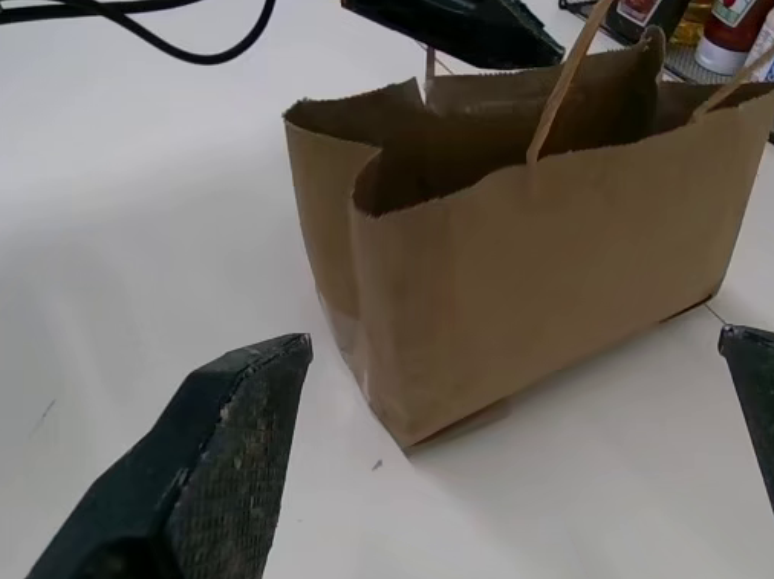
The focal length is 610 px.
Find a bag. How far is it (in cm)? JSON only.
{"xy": [479, 265], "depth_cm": 23.7}
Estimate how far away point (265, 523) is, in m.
0.081
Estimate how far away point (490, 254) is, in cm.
23.7
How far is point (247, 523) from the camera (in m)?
0.074
